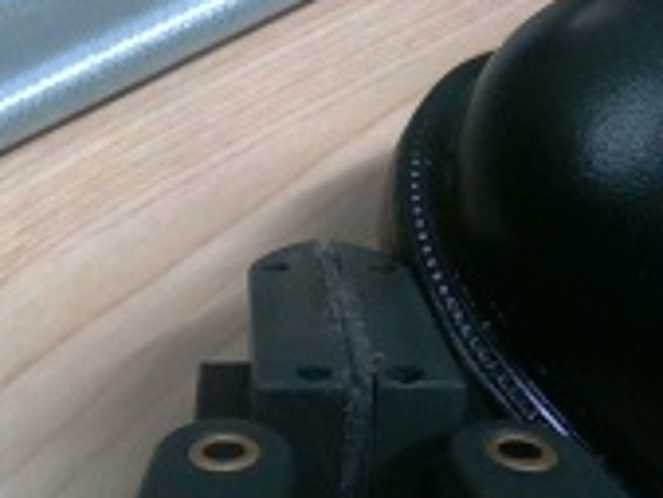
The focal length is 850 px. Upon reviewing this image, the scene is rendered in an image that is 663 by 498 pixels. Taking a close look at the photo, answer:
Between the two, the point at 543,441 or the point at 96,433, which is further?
the point at 96,433

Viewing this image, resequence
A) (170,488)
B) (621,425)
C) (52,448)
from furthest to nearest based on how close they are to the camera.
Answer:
(52,448) > (621,425) > (170,488)

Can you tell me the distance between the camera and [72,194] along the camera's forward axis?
0.447 feet

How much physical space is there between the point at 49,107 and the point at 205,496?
0.301 feet

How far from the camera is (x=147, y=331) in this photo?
0.411 ft

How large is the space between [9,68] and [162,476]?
9.9 centimetres

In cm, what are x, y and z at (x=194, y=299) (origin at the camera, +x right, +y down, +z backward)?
(-2.1, 0.8, -12.9)

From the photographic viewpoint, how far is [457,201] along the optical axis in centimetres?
10.2

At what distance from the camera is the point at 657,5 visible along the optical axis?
99 millimetres

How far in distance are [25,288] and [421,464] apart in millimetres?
75

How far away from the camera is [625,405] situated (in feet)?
0.28

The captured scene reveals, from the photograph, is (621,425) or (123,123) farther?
(123,123)

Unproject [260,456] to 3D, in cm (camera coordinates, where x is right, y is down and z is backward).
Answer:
(-0.6, 1.7, -7.0)

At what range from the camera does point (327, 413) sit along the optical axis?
0.08 meters

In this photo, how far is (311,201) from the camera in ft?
0.46

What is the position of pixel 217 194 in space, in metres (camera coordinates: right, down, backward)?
(-0.019, -0.009, -0.139)

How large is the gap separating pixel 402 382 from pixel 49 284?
0.232ft

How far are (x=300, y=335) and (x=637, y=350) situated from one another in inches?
1.27

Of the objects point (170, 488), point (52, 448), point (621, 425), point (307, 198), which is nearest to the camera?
point (170, 488)

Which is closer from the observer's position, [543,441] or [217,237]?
[543,441]

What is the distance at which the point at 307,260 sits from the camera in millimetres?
101

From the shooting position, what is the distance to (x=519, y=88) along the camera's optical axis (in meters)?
0.10

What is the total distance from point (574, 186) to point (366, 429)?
0.04 m
